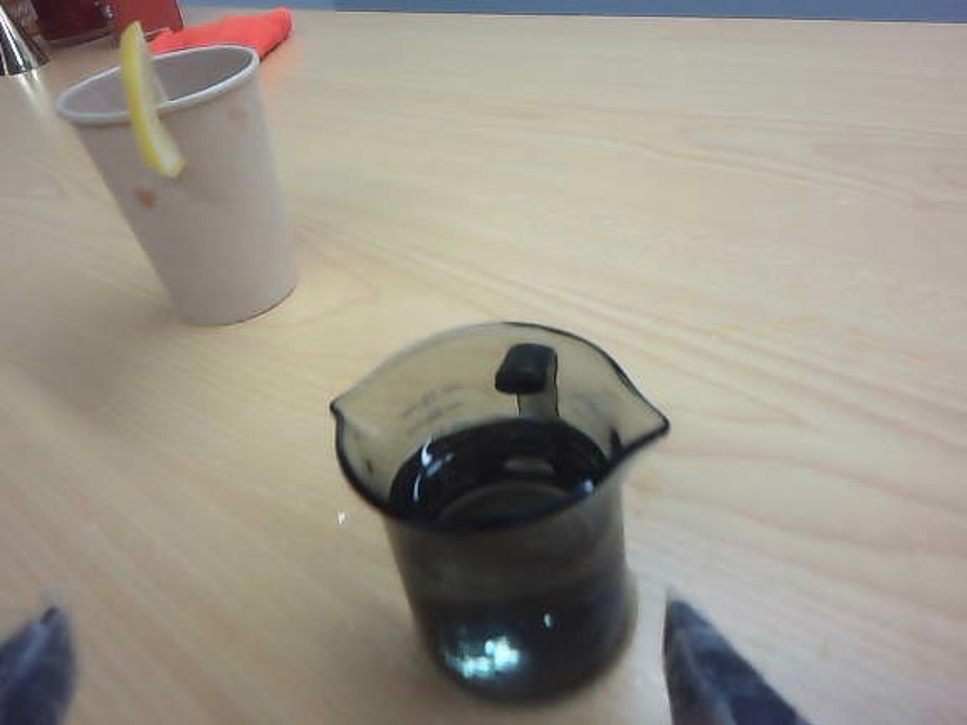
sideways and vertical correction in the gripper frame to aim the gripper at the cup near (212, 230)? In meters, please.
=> Shift 0.080 meters to the left and 0.039 meters down.
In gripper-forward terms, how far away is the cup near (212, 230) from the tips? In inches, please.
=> Looks like 7.8 inches.
